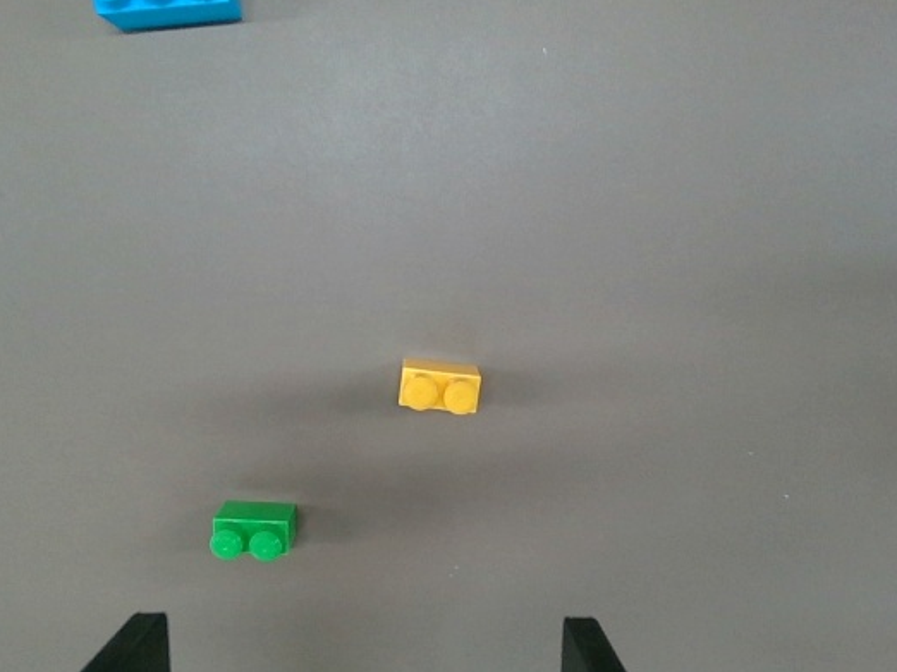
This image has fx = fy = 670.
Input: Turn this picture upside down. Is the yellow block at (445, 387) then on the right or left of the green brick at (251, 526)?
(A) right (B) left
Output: B
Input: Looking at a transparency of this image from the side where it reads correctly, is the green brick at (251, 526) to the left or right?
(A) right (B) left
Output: B
